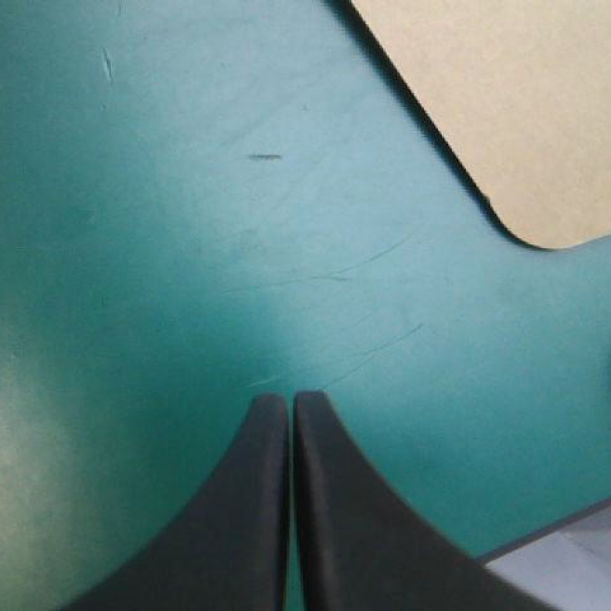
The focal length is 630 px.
> Find the gripper displacement, left-right and up-down in the camera view, that aligns it with the brown board at column 563, row 102. Use cm. Use signs: + is right and down.
8.2, -5.3
> Please report the distance between the lens and the brown board at column 563, row 102. Use cm.
19.0
